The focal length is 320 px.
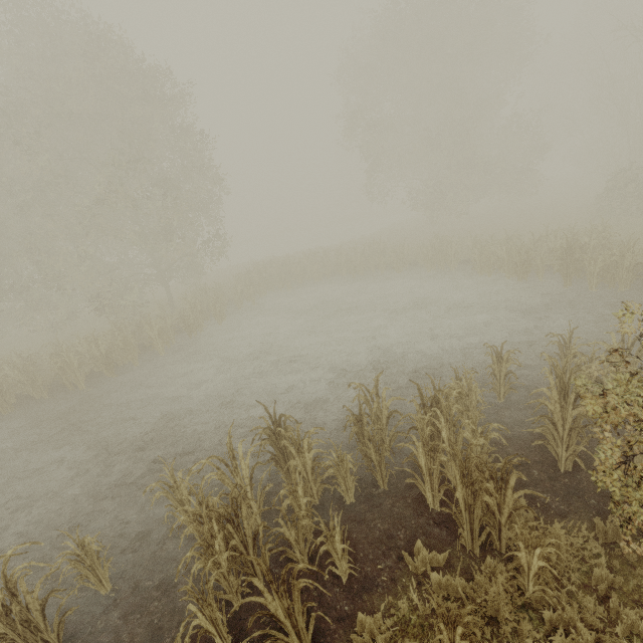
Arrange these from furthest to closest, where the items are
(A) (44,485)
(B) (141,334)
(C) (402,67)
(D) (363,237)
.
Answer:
1. (D) (363,237)
2. (C) (402,67)
3. (B) (141,334)
4. (A) (44,485)

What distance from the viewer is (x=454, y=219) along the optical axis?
32781 millimetres

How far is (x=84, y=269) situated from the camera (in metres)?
16.1

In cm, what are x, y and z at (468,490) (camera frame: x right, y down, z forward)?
(200, 230, 436)

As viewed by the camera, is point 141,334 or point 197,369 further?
point 141,334

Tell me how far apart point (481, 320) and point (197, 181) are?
689 inches

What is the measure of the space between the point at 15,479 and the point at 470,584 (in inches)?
434

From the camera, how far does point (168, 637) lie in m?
4.43

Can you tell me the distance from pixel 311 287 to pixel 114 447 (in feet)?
47.1

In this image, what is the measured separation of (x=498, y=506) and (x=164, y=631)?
16.2 ft

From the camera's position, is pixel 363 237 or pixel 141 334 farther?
pixel 363 237

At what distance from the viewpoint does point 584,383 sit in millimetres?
4012

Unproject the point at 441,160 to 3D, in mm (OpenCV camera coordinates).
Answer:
(8998, -12085, 24094)

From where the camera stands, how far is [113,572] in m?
5.52

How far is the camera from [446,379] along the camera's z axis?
8664mm

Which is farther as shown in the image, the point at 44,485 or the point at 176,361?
the point at 176,361

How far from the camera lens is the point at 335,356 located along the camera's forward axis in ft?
37.4

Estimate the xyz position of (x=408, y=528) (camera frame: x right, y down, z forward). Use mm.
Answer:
(1377, 3287, 5094)

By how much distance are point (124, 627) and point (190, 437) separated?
4.25m

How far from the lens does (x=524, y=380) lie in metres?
7.93

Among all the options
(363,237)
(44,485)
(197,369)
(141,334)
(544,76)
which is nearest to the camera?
(44,485)

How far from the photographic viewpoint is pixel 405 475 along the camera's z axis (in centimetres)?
605
